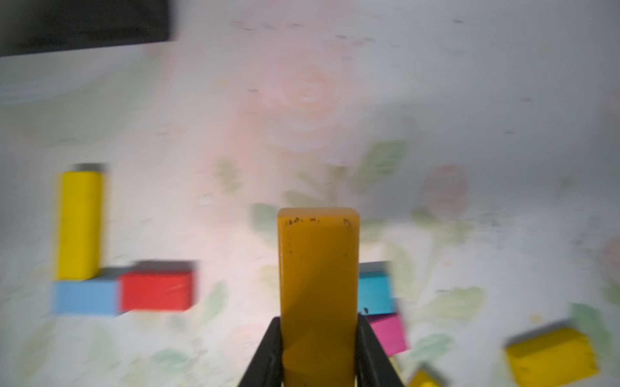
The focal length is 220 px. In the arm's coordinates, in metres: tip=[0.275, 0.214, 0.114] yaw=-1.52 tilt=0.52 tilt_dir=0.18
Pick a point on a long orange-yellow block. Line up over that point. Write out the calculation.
Long orange-yellow block: at (319, 268)
Going straight down, the gripper lands at: (312, 322)
Gap right in the picture ≈ 0.003 m
Gap up in the picture ≈ 0.027 m
Picture right, in the arm's axes = (cos(yaw), sin(yaw)) = (cos(-1.52), sin(-1.52)) = (0.051, -0.999)
Picture up, in the arm's axes = (-sin(yaw), cos(yaw)) = (0.999, 0.051)
Move = gap right * picture right + gap up * picture up = 0.003 * (0.051, -0.999) + 0.027 * (0.999, 0.051) = (0.027, -0.002) m
Goal = tip + move = (0.275, 0.214) + (0.027, -0.002) = (0.302, 0.212) m
Length of the move = sqrt(0.027^2 + (-0.002)^2) = 0.027 m
Lined up before the move (within 0.02 m)? 0.027 >= 0.02, so no
